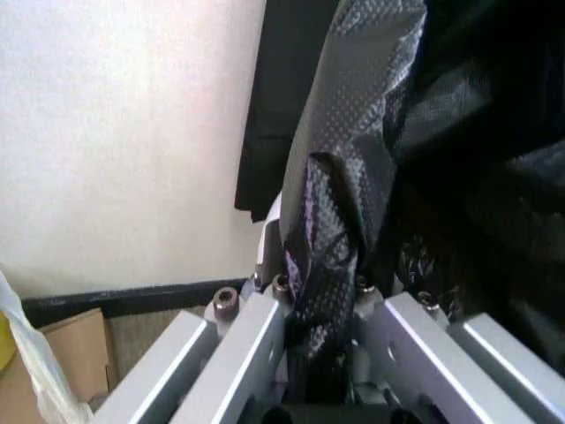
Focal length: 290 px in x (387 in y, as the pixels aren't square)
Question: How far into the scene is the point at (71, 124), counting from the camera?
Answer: 28.4 cm

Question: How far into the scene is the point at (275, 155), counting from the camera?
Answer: 31.5 cm

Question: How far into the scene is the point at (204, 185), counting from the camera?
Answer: 37.8 cm

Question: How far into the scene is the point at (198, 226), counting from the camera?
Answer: 41.7 cm

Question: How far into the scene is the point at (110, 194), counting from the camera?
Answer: 34.8 cm

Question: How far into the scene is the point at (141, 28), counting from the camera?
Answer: 25.3 cm

